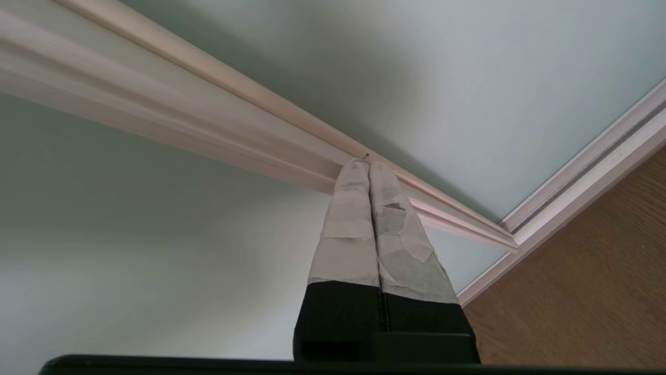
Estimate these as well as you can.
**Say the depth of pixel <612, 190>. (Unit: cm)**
55.4 cm

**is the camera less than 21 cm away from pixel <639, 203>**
no

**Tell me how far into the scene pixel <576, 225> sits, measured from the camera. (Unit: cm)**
56.9 cm

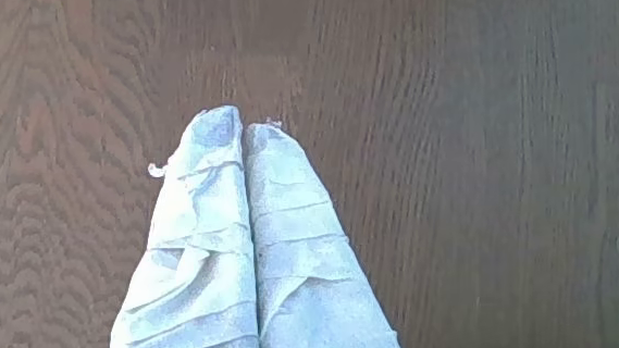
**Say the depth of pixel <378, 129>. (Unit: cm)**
67.8 cm

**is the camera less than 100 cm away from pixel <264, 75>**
yes

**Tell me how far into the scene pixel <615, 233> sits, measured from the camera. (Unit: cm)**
69.5 cm

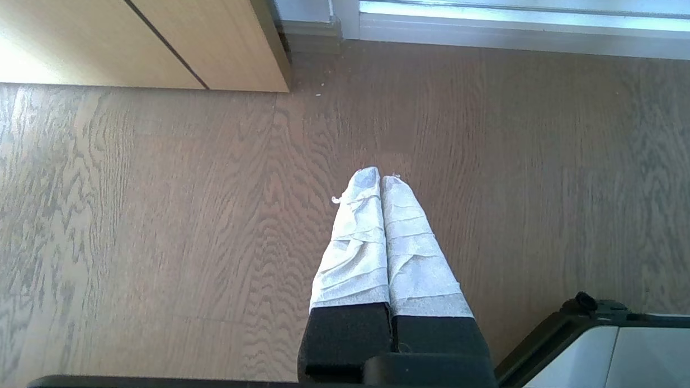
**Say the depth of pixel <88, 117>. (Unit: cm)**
70.1 cm

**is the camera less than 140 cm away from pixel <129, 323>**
yes

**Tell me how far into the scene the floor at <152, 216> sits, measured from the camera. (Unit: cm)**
66.1 cm

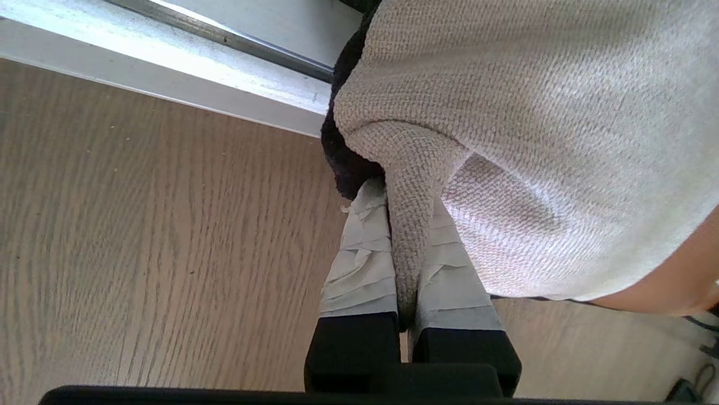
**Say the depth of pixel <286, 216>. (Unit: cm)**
29.9 cm

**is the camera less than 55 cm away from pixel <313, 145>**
yes

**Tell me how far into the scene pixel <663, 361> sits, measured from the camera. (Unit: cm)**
117.4 cm

